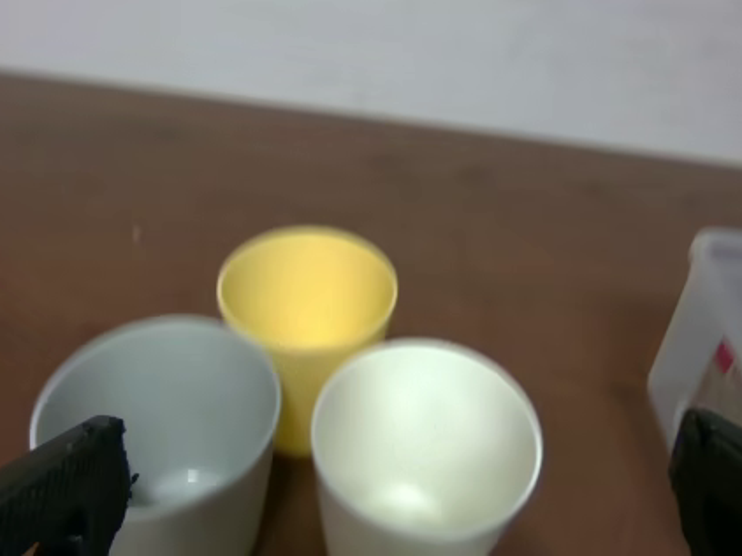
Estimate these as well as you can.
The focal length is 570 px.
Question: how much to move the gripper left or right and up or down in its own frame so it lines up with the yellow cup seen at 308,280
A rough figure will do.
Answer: The in-plane displacement from the gripper axis to the yellow cup seen at 308,280 amounts to 4 cm left and 7 cm down.

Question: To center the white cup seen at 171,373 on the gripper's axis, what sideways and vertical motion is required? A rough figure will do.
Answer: The in-plane displacement from the gripper axis to the white cup seen at 171,373 amounts to 9 cm left and 7 cm down.

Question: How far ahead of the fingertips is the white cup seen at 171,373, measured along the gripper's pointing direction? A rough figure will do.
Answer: Looks like 11 cm.

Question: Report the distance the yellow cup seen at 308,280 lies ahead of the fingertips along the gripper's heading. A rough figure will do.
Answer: About 18 cm along the axis.

